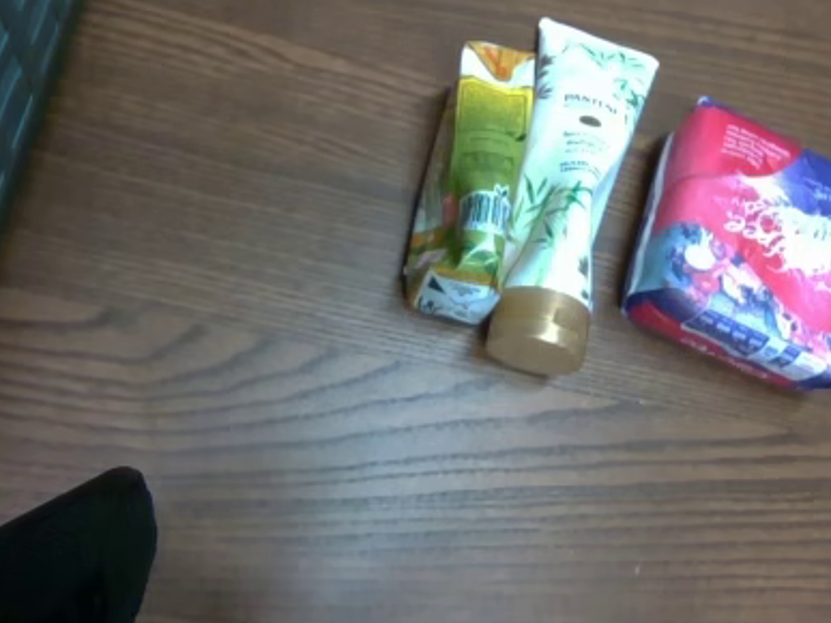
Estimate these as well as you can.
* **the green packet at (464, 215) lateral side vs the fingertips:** left
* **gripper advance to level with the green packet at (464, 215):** 21.7 centimetres
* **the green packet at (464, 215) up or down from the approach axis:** down
